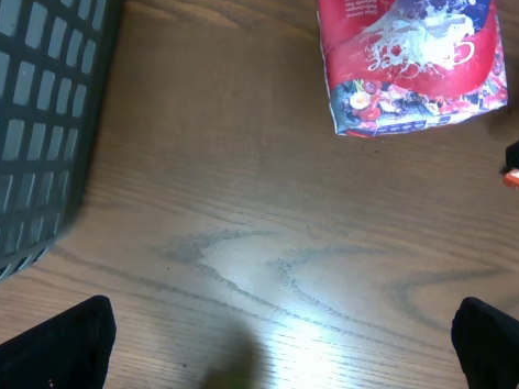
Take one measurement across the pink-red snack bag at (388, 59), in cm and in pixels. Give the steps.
Actual size ≈ 13.3 cm
Edge pixels: (325, 67), (501, 47)
Size in the image = sqrt((501 - 325)^2 + (67 - 47)^2) = 177 px
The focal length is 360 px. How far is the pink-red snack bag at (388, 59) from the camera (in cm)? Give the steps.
Distance from the camera = focal length * actual size / size in the image = 360 * 13.3 / 177 = 27.1 cm
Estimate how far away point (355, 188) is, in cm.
33.3
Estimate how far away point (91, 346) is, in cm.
9.0
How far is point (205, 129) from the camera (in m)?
0.338
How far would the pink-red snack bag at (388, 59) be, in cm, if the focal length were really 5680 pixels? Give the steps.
Distance from the camera = focal length * actual size / size in the image = 5680 * 13.3 / 177 = 426.8 cm
